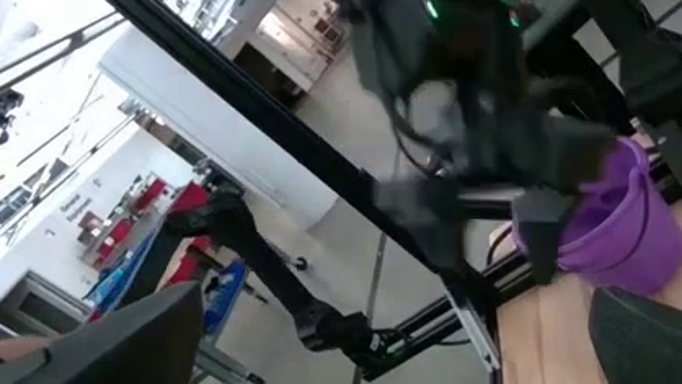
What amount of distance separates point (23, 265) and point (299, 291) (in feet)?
15.431

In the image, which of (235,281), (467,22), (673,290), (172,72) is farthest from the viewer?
(172,72)

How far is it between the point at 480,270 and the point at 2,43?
13.098 feet

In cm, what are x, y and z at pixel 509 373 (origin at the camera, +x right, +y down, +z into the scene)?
(21.8, 23.4, 67.1)

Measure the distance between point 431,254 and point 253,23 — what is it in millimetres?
5288

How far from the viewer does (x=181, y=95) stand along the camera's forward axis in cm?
439.6

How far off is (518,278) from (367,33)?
0.539 metres

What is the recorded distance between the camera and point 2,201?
15.314 feet

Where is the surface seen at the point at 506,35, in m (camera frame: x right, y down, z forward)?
(0.111, -0.104, 0.357)

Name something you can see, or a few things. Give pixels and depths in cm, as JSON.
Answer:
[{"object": "purple cup", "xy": [622, 229], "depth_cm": 51.3}]

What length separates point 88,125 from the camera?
4926mm

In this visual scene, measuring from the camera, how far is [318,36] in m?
5.459

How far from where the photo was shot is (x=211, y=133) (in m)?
4.477

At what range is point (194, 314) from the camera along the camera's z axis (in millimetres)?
104

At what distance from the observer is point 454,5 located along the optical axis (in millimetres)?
329

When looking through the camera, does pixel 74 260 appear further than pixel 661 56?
Yes

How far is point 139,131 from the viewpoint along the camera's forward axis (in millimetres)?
4980

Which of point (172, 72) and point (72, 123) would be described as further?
point (72, 123)
